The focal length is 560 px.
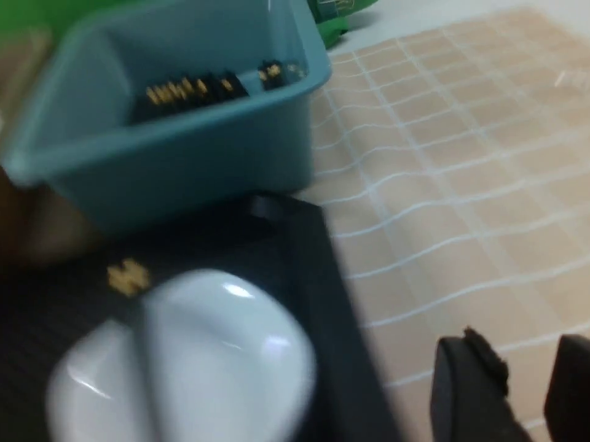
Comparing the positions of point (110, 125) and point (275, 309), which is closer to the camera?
point (275, 309)

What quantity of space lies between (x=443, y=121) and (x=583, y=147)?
114 mm

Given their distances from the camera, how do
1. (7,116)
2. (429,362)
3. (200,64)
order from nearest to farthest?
1. (429,362)
2. (7,116)
3. (200,64)

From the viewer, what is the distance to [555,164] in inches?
14.38

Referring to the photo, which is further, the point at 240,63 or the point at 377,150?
the point at 240,63

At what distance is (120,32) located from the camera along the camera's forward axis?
1.929 ft

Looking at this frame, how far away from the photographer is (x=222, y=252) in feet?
1.27

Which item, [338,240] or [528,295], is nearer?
[528,295]

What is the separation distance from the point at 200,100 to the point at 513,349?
0.39m

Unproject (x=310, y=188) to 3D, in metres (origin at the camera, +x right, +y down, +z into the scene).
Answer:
(0.013, -0.026, 0.447)

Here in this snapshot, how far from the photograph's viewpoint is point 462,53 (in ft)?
1.75

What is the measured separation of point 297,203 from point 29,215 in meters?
0.20

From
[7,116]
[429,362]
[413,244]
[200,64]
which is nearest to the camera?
[429,362]

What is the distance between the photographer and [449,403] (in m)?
0.09

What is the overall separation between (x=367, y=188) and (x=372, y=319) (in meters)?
0.13

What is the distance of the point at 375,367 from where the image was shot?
0.26 meters

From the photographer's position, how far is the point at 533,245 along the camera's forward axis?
1.047 ft

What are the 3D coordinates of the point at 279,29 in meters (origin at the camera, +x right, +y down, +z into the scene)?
(-0.016, -0.200, 0.587)

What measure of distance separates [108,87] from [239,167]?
0.788 ft

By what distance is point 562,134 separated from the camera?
38.6 cm

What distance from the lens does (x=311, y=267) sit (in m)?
0.33

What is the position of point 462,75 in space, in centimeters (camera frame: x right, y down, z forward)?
(15.0, -13.1, 50.1)

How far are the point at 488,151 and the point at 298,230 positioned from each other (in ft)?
0.50
